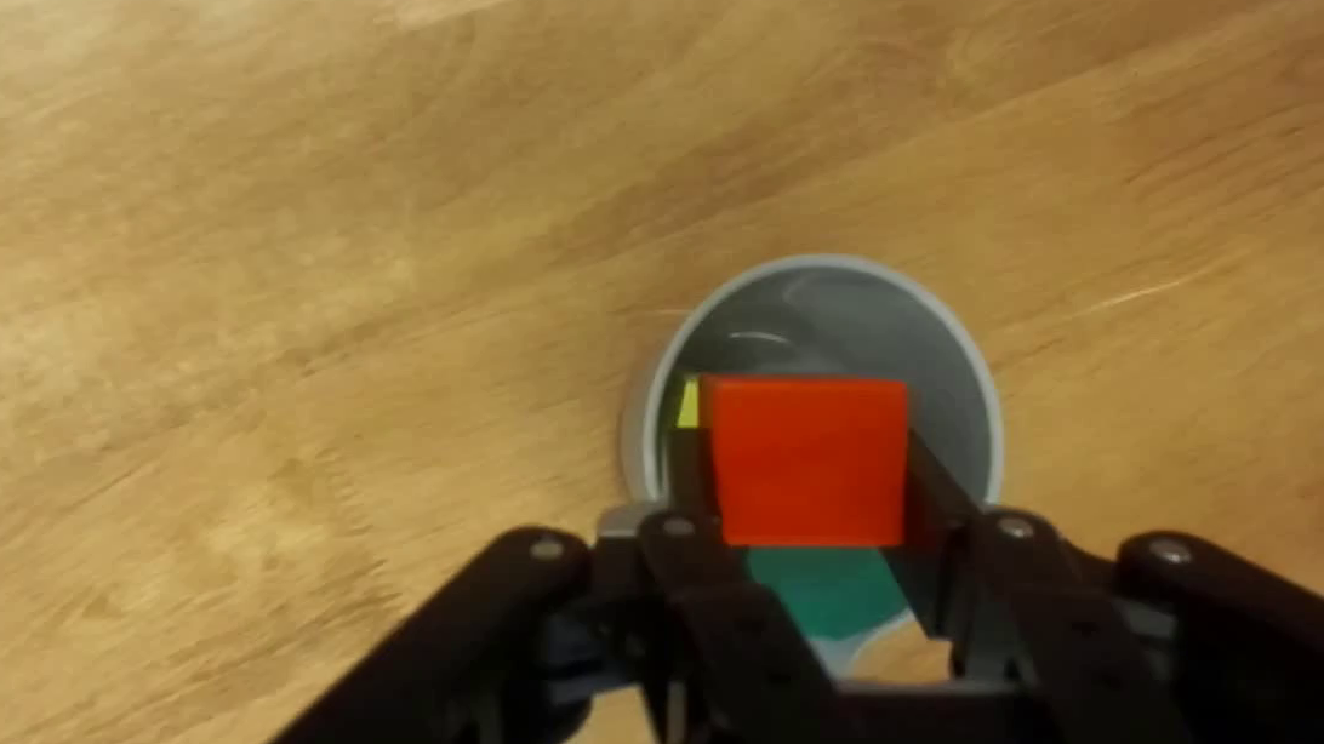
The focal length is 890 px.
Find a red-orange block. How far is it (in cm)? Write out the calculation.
Pixel: (814, 462)
Endpoints: (711, 461), (907, 463)
Apparent span = sqrt((907 - 711)**2 + (463 - 461)**2) = 196 px
Actual span ~ 3.5 cm
Depth = focal length * actual span / apparent span = 890 * 3.5 / 196 = 15.9 cm
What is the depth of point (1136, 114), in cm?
28.8
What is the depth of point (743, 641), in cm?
9.4
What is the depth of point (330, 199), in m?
0.234
